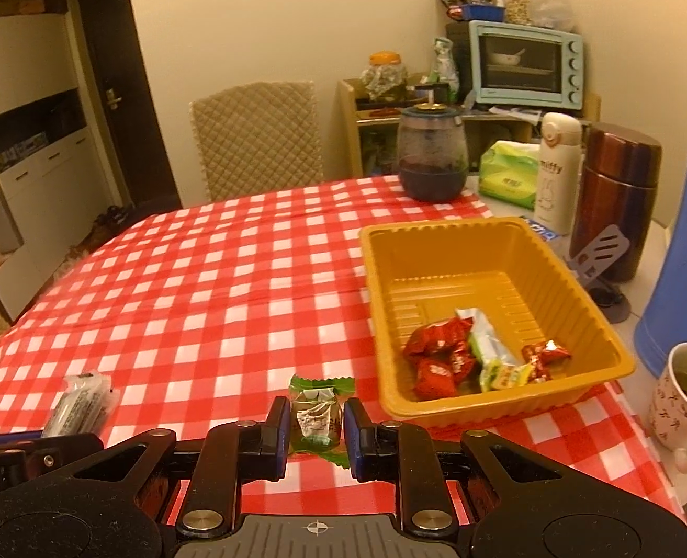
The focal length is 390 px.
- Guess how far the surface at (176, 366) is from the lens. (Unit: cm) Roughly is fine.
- 39 cm.
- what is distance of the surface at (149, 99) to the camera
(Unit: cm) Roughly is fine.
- 266 cm.
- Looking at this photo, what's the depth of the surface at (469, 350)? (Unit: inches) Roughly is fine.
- 14 in.
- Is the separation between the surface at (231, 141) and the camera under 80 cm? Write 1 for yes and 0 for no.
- 0
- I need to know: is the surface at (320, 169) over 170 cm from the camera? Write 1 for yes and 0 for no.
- 0
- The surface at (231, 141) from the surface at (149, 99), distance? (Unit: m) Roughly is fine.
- 2.09 m.
